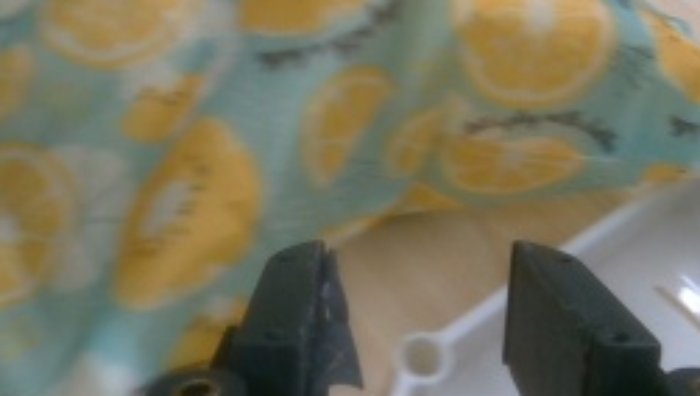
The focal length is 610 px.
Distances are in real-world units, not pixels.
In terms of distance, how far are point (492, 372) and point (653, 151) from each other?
9.4 cm

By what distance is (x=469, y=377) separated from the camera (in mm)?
208

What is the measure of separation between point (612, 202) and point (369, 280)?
0.12 m

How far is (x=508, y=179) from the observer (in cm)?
20.5

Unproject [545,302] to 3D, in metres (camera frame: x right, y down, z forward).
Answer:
(0.027, 0.015, 0.084)

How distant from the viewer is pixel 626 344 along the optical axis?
69 mm

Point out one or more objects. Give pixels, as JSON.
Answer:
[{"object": "bag", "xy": [193, 124]}]

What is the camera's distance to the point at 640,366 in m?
0.07

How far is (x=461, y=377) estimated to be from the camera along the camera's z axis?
0.682 ft

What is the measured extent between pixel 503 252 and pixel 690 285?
0.08 meters

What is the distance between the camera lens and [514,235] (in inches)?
9.85

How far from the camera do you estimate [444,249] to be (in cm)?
24.3

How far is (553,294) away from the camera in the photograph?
8.1 cm

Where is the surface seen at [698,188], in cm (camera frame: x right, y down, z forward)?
(14.8, -0.4, 25.5)

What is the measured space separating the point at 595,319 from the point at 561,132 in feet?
0.45
